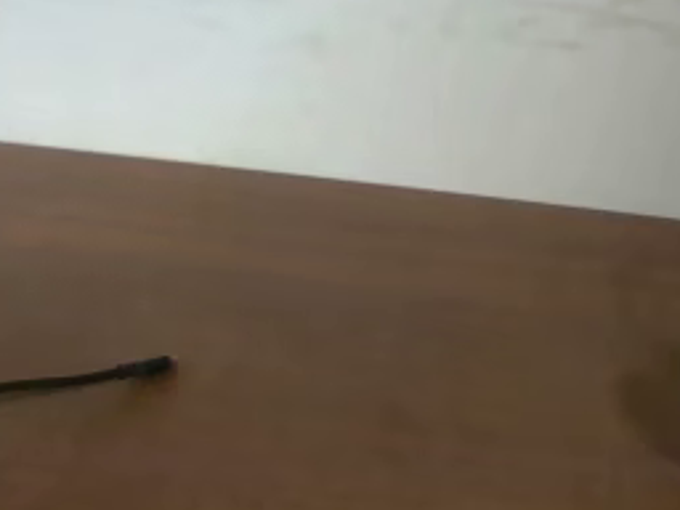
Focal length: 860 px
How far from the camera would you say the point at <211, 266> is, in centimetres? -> About 50.2 centimetres from the camera.
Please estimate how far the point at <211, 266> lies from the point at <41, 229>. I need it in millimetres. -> The distance is about 113 millimetres.
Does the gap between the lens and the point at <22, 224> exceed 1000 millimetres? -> no
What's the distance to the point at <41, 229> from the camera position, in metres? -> The point at <41, 229> sits about 0.528 metres away.
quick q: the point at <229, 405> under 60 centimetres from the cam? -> yes
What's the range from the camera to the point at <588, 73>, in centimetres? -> Roughly 57.0 centimetres.
